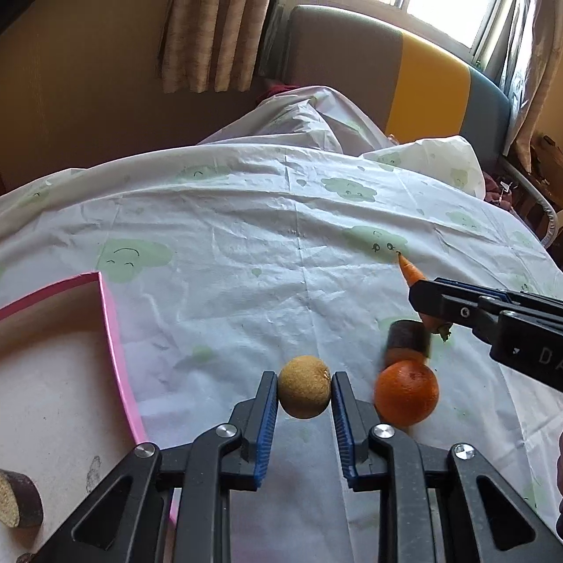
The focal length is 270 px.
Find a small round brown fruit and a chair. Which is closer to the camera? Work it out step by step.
Small round brown fruit: at (304, 386), depth ≈ 11.1 cm
Chair: at (420, 88), depth ≈ 69.4 cm
Depths: 11.1 < 69.4
Closer: small round brown fruit
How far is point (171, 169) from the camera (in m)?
0.236
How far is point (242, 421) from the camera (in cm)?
8.5
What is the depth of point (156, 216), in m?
0.203
